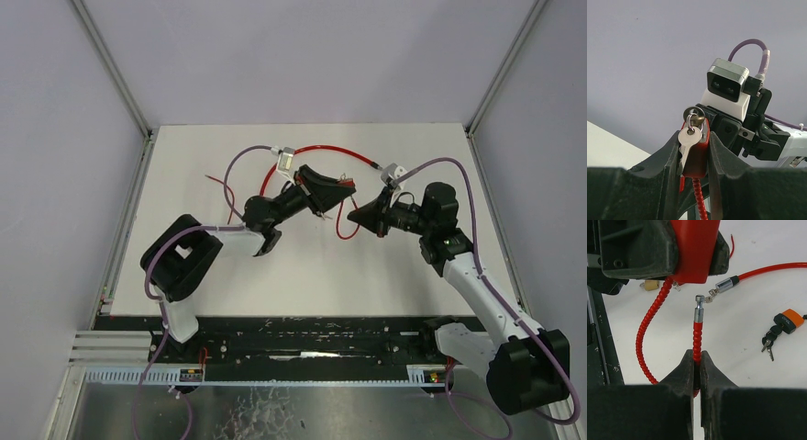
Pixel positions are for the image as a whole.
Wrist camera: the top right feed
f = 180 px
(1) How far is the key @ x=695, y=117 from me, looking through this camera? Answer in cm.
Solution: 12.2cm from the camera.
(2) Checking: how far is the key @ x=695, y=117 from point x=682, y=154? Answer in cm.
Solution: Around 2.6cm, point to point.
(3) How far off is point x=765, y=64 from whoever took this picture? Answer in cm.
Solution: 22.7cm, roughly.
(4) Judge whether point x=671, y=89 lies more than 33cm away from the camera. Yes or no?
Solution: yes
